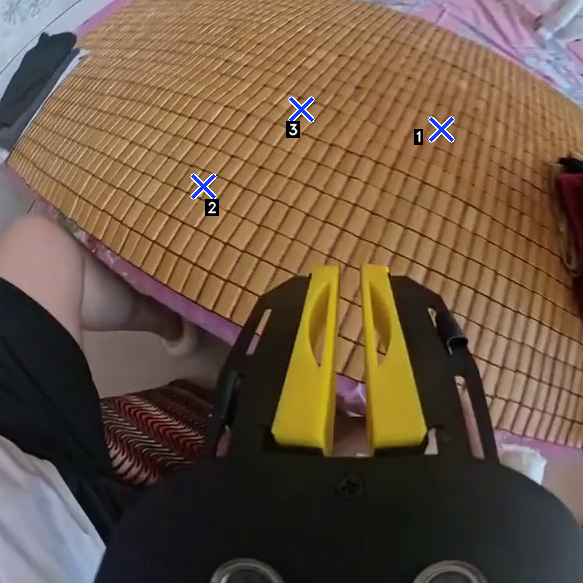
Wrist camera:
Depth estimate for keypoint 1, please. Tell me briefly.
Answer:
About 410 millimeters.
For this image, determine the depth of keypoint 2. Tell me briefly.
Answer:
415 millimeters.
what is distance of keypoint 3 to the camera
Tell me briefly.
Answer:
442 millimeters.
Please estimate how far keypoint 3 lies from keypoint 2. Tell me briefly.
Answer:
~226 millimeters
